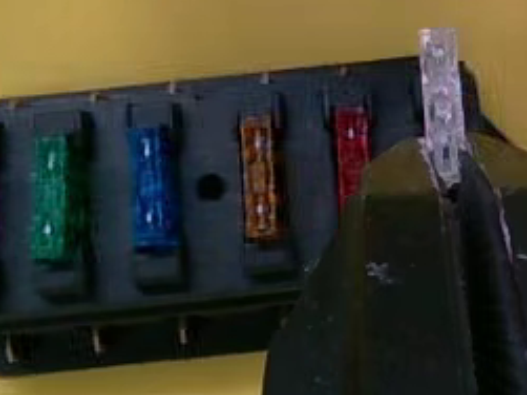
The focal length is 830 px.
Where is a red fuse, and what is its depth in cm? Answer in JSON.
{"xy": [261, 200], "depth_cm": 13.7}
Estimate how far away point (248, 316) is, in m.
0.144
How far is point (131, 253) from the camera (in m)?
0.137
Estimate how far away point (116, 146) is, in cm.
14.4
